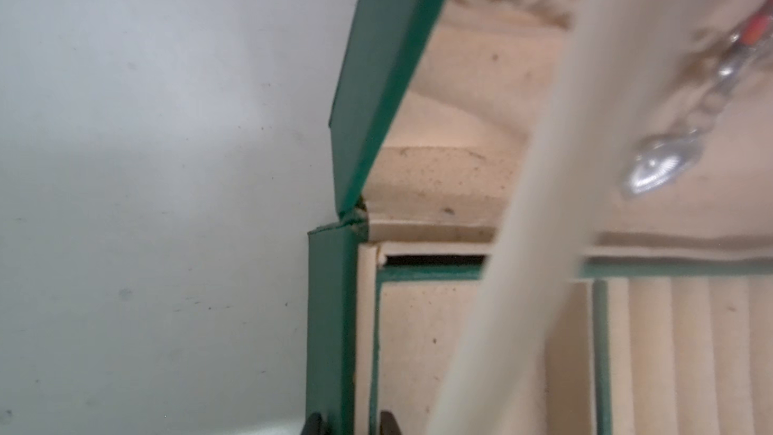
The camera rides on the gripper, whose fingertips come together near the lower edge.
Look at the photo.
The fingertips will meet the box at (x=677, y=431) after a gripper-frame move of 11.7cm to the right, 3.1cm down and 2.1cm forward.
